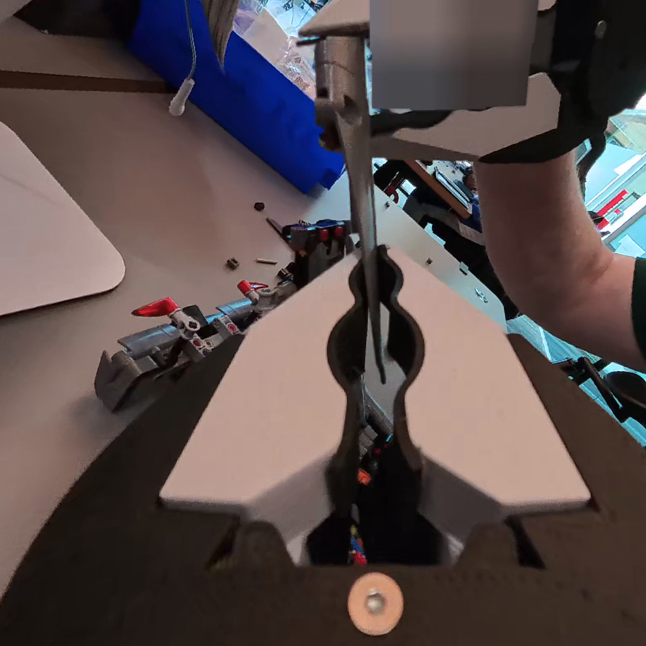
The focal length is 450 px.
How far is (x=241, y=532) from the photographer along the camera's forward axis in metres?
0.063

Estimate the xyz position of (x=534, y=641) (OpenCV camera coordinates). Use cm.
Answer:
(2.3, 3.3, 4.6)

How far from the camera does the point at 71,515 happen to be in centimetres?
6.9

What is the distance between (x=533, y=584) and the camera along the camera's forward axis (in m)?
0.050

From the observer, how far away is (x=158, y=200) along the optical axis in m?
0.386

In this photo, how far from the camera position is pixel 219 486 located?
69mm

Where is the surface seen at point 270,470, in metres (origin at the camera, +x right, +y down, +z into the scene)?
(-0.007, 0.022, 0.071)

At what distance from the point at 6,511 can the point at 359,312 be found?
0.569ft

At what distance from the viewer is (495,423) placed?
0.238ft

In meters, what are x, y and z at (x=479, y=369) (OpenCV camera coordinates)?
(0.031, 0.009, 0.083)

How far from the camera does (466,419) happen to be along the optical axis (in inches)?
2.92

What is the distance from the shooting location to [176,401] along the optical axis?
0.084 meters

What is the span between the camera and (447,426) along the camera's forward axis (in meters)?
0.073
